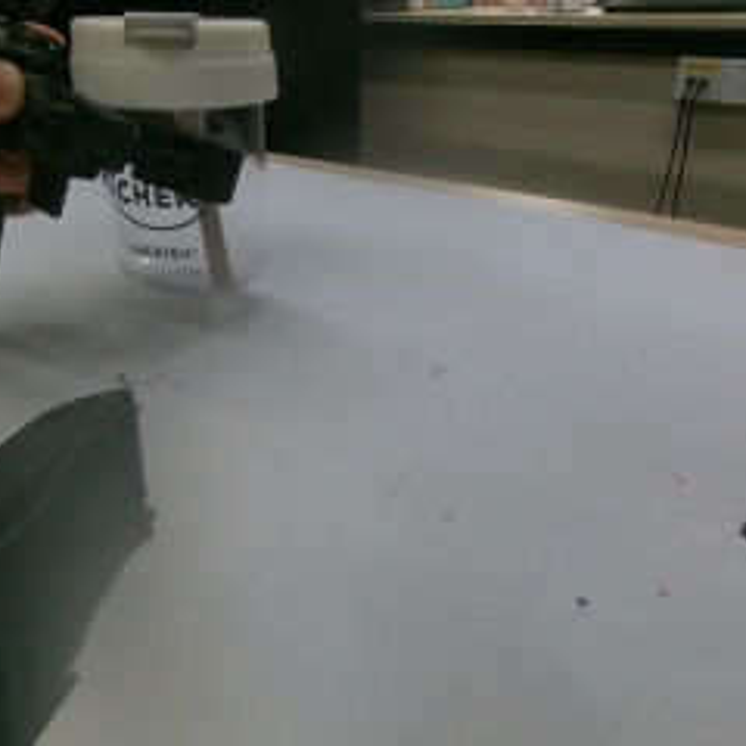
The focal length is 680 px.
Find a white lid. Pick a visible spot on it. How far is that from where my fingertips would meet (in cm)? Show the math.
Where the fingertips would meet: pixel (437, 424), depth ≈ 11.2 cm
White lid: pixel (153, 60), depth ≈ 25.4 cm
Forward = object depth − fingertip depth = 25.4 − 11.2 = 14.2 cm
Right of the fingertips ≈ -9.6 cm
Down from the fingertips ≈ -12.7 cm
Distance = √(forward² + right² + down²) = √(14.2² + (-9.6)² + (-12.7)²) = 21.3 cm
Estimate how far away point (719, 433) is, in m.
0.239
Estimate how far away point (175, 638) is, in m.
0.169
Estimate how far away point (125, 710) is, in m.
0.153
